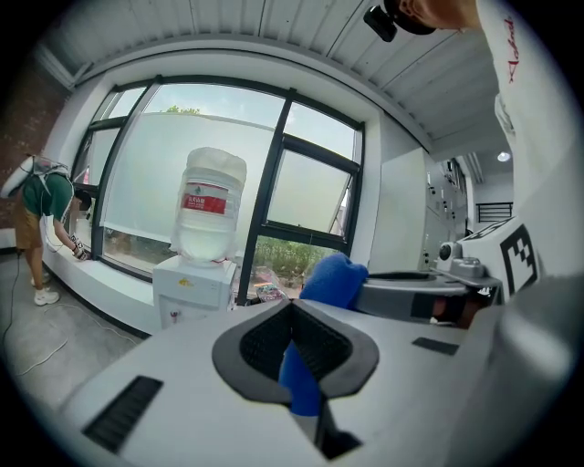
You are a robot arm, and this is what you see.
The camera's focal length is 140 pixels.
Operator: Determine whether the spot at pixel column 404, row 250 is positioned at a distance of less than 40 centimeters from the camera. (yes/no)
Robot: No.
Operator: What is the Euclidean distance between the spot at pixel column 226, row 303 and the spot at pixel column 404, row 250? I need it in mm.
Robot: 1050
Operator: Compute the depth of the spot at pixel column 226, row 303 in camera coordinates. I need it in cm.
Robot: 44.5
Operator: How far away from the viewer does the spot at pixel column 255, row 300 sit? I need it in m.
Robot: 0.978
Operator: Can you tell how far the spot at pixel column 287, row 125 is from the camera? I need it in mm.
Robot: 1164
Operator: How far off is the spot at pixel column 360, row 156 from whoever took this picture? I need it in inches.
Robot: 52.1
